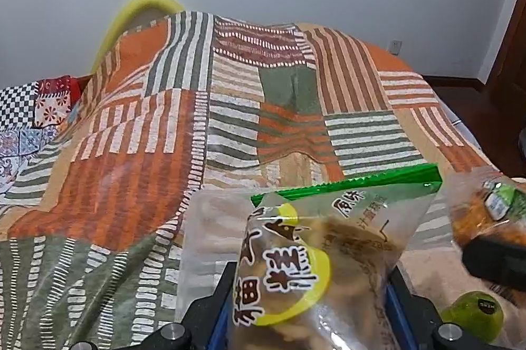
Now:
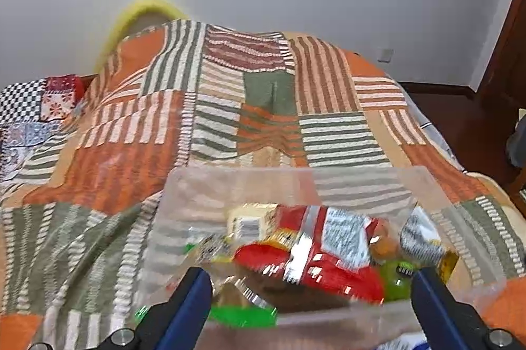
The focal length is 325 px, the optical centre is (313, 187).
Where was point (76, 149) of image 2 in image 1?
[71, 163]
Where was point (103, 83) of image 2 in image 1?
[101, 84]
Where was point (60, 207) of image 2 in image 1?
[53, 242]
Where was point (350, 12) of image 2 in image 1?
[358, 4]
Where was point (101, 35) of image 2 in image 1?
[98, 33]
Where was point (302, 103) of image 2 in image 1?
[326, 100]
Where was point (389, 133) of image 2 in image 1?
[423, 133]
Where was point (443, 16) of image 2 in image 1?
[452, 7]
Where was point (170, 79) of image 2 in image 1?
[177, 77]
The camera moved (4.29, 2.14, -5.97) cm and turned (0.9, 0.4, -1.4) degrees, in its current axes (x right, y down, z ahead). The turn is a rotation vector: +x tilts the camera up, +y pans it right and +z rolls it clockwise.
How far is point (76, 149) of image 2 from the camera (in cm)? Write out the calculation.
Match in image 1: (71, 163)
Lens distortion: too large to triangulate
Depth ≈ 38.9 cm
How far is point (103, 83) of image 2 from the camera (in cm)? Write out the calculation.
Match in image 1: (101, 84)
Lens distortion: too large to triangulate
Depth ≈ 57.1 cm
